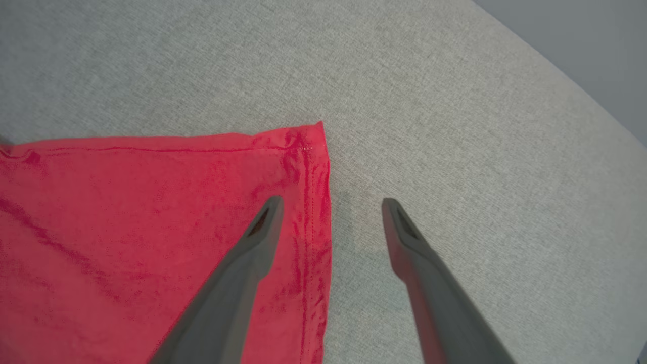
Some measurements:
What distance separates point column 230, row 271 from the camera? Report lengths in m.
=> 0.070
how far between point column 552, row 153 and point column 272, row 35
Report lengths in m.
=> 0.245
Tell me the distance from the viewpoint to point column 552, row 153. Report lengths in m.
=> 0.203
Check if point column 583, row 239 is closer to camera than point column 272, row 35.
=> no
How far off is point column 512, row 320 from whoever took this picture? Report lengths in m.
=> 0.193
Can you estimate how far point column 512, row 320 is from point column 230, row 271? Report lengths in m.
=> 0.234
